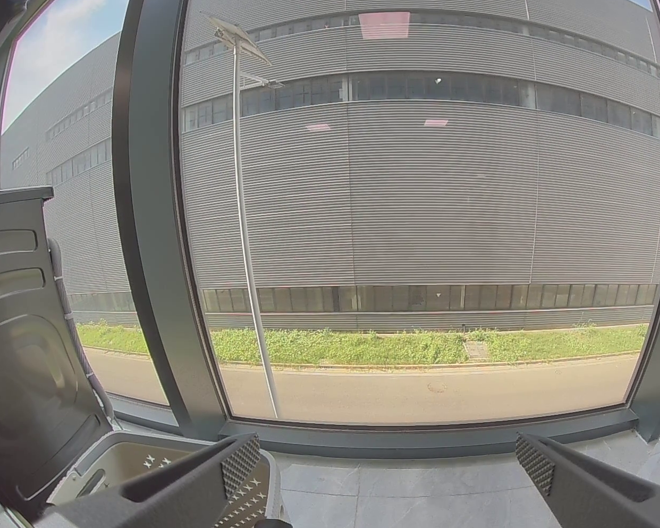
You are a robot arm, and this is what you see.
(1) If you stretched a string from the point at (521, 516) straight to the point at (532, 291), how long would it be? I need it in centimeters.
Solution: Around 55.7 cm, point to point.
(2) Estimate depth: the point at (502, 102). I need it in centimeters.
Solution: Around 47.9 cm.
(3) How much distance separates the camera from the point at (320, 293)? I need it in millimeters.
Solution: Around 691 mm.
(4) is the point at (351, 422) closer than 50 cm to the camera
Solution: no
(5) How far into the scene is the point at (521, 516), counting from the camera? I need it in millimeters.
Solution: Around 371 mm.
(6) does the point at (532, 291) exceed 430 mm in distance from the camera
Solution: yes
